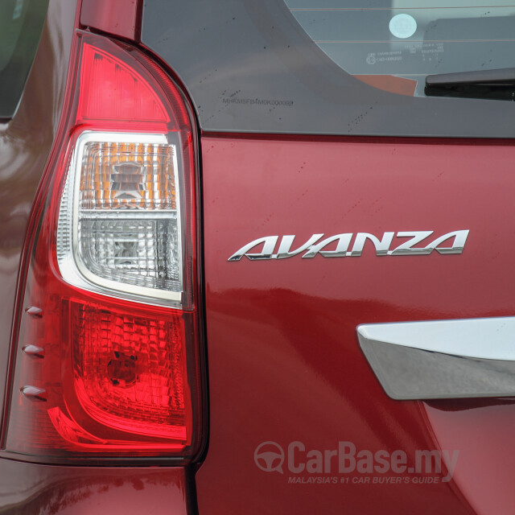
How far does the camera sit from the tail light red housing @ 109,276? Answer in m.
About 1.162 metres.
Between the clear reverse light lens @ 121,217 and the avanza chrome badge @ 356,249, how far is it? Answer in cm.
About 23.3 centimetres.
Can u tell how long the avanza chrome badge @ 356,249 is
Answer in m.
About 0.233 metres.
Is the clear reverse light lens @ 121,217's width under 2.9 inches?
Nope.
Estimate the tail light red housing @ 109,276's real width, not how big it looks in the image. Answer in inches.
About 6.9 inches.
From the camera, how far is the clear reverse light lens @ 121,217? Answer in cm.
About 116.2 centimetres.
